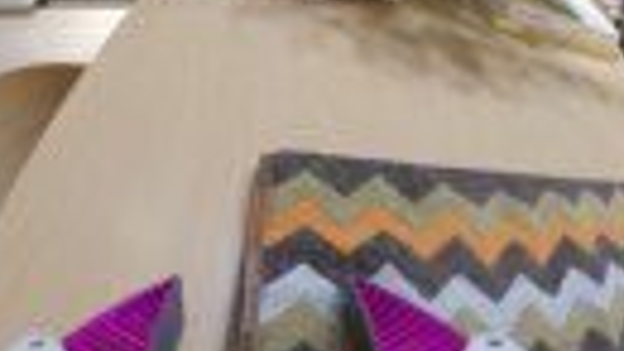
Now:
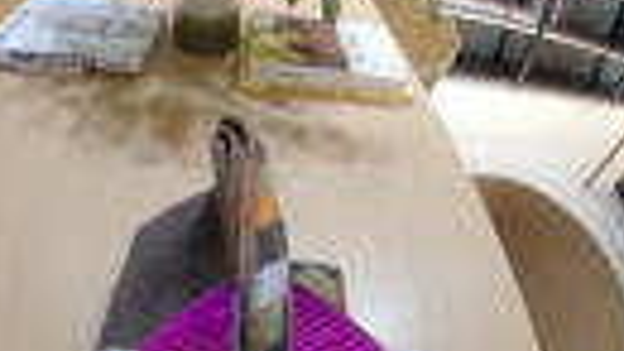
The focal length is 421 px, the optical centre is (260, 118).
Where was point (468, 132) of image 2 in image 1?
hidden
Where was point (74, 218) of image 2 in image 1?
[425, 150]
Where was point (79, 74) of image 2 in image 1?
out of view
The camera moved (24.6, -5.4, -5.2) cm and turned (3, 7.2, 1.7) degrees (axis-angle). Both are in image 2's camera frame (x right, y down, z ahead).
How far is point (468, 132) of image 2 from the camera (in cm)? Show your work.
Match in image 1: hidden, so can't triangulate
Depth ~ 181.6 cm
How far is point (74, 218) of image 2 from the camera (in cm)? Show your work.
Match in image 1: (425, 150)
Lens distortion: too large to triangulate
Depth ~ 34.1 cm
